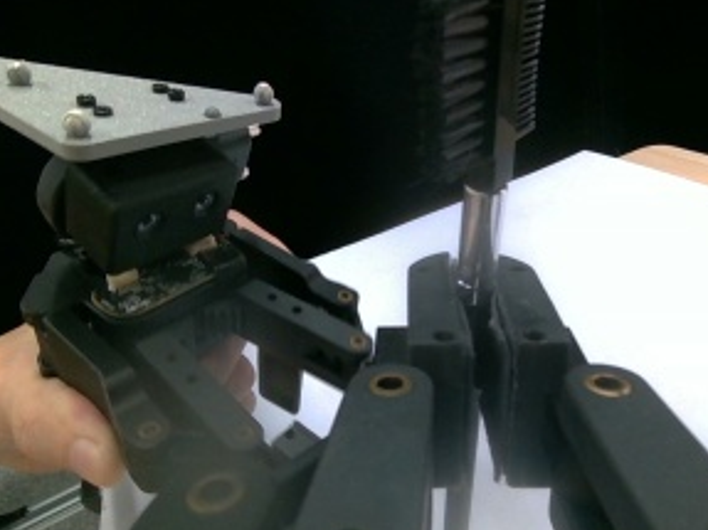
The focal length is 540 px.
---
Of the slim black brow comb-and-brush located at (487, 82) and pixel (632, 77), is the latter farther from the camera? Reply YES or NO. YES
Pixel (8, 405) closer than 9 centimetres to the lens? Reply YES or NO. NO
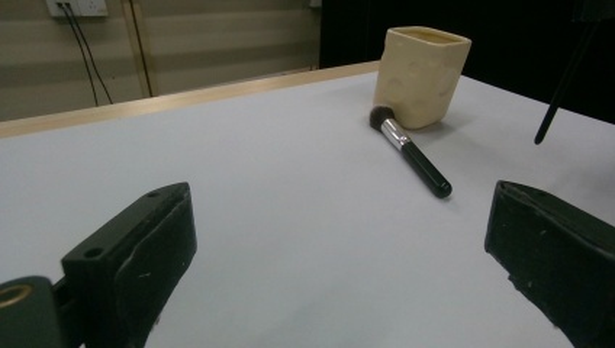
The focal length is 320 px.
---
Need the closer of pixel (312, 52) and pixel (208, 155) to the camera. pixel (208, 155)
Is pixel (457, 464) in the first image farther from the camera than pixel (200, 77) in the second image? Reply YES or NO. NO
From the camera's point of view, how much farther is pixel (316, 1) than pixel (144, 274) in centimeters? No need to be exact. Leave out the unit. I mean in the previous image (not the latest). 63
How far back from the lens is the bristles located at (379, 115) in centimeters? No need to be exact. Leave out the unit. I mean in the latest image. 39
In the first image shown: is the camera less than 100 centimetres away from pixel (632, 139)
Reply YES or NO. NO
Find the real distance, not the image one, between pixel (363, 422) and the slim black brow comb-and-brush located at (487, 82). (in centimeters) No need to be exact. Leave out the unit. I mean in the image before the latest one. 5
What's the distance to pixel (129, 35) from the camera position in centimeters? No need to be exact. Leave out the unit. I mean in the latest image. 125
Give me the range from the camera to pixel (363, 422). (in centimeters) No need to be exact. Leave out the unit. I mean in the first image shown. 6
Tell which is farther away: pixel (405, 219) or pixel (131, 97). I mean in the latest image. pixel (131, 97)
